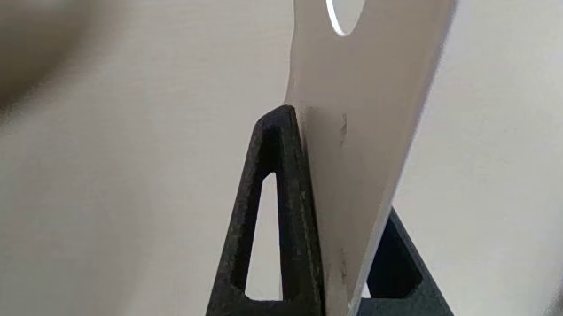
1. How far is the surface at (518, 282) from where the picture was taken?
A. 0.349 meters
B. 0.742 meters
B. 0.742 meters
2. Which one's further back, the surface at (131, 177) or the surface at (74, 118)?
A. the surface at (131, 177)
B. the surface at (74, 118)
A. the surface at (131, 177)
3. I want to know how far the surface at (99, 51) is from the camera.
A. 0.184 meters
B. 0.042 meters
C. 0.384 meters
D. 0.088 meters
A. 0.184 meters
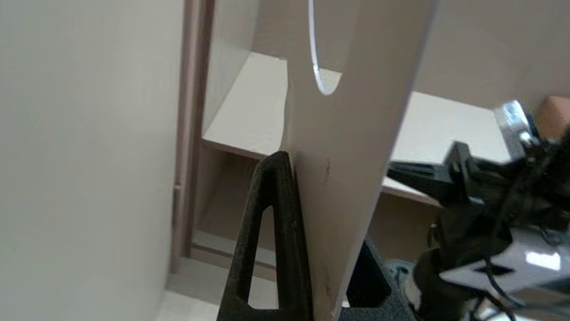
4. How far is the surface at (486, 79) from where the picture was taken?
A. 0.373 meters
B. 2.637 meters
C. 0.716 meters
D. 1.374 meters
D. 1.374 meters
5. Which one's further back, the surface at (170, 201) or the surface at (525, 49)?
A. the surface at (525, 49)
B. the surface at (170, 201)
A. the surface at (525, 49)
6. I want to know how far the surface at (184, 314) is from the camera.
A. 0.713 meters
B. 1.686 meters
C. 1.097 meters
C. 1.097 meters
